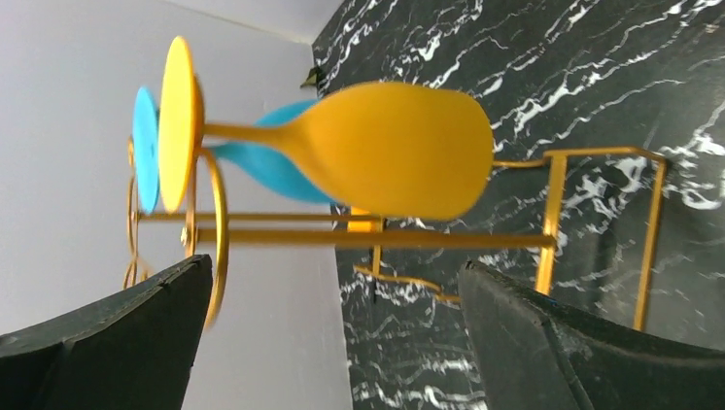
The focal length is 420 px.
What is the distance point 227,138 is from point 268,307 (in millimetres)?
473

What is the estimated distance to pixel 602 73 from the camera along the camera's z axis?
0.379m

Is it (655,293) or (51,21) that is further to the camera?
(51,21)

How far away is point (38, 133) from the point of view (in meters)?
0.532

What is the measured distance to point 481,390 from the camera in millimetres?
447

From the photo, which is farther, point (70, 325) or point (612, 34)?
point (612, 34)

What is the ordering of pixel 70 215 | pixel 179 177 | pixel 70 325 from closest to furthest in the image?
pixel 70 325 < pixel 179 177 < pixel 70 215

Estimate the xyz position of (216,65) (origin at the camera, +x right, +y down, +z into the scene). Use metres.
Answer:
(-0.254, -0.242, 0.722)

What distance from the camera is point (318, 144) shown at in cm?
21.7

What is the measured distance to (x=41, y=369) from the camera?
6.2cm

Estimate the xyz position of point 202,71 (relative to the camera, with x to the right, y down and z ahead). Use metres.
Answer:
(-0.271, -0.226, 0.701)

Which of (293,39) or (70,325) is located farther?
(293,39)

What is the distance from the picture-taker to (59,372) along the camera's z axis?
2.61 inches

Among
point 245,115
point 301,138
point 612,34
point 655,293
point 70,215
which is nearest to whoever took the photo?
point 301,138

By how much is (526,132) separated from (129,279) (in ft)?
1.671

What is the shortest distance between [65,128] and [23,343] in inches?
23.94

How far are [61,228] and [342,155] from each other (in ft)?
1.558

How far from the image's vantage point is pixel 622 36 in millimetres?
369

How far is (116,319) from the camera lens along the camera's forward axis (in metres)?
0.086

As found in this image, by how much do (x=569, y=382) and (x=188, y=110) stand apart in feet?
0.501

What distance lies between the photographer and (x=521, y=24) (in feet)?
1.486

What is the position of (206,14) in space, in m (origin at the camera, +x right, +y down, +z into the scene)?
(-0.281, -0.344, 0.748)

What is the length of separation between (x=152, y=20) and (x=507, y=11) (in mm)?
557
